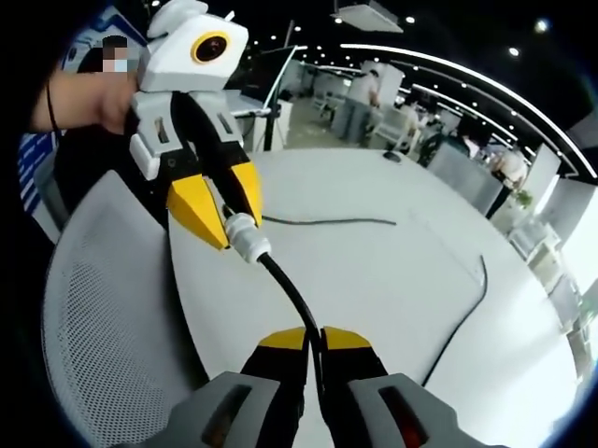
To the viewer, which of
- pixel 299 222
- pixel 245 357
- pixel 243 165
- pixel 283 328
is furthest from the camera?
pixel 299 222

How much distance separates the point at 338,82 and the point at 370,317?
5.497 m

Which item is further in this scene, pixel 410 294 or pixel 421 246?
pixel 421 246

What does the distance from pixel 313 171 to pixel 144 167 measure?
53.4cm

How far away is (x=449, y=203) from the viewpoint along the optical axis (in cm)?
68.3

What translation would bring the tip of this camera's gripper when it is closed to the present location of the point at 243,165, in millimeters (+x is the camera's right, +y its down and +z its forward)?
(-52, -112, 12)

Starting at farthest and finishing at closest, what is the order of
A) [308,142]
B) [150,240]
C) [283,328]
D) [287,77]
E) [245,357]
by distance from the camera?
[287,77]
[308,142]
[150,240]
[283,328]
[245,357]

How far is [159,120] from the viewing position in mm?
92

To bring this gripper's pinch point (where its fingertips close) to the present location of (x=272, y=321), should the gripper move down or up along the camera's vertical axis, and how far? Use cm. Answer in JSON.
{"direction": "down", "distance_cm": 5.7}

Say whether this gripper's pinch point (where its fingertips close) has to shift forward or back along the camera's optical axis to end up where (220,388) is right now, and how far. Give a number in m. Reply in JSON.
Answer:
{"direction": "back", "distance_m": 0.081}

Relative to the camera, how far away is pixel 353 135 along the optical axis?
3.267 meters

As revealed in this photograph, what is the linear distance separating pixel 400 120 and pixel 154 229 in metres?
3.148

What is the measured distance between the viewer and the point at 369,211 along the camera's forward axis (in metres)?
0.483

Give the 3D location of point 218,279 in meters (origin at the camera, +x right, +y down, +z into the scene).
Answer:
(-0.134, 0.071, 0.270)

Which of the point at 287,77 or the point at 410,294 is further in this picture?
the point at 287,77

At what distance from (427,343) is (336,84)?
551.6 cm

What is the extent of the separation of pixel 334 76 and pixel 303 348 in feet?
18.782

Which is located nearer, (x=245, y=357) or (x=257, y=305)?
(x=245, y=357)

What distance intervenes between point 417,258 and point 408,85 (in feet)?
18.729

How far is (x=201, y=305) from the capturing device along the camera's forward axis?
233mm

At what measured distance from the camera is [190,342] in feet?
0.668

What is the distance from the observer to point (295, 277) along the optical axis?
30.1 cm

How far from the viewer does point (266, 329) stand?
23.3 centimetres

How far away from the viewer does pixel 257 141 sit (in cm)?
188.9

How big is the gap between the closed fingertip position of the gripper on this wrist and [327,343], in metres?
0.044

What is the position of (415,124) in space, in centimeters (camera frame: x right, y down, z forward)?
(177.3, -177.4, 256.0)

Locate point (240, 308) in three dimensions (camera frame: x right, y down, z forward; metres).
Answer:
(-0.092, 0.105, 0.246)
